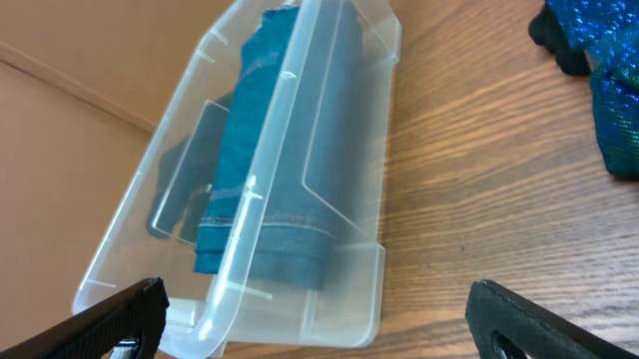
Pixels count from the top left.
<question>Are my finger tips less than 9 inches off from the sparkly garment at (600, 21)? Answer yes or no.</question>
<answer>yes</answer>
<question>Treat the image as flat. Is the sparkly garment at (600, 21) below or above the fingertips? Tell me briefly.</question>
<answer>In the image, the sparkly garment at (600, 21) is above the fingertips.</answer>
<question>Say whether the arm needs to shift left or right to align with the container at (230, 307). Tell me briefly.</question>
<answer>Easy: left.</answer>
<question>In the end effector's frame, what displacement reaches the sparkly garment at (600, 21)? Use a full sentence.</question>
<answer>Move 5.1 inches to the right, 3.0 inches up and 3.7 inches forward.</answer>
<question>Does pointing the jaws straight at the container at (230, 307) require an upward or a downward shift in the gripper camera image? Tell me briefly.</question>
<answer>The gripper should go down.</answer>
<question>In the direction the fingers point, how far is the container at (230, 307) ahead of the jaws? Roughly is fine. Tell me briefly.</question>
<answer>Something like 1 inch.</answer>
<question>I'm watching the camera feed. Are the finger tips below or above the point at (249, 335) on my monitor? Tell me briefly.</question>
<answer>In the frame, the finger tips are above the point at (249, 335).</answer>
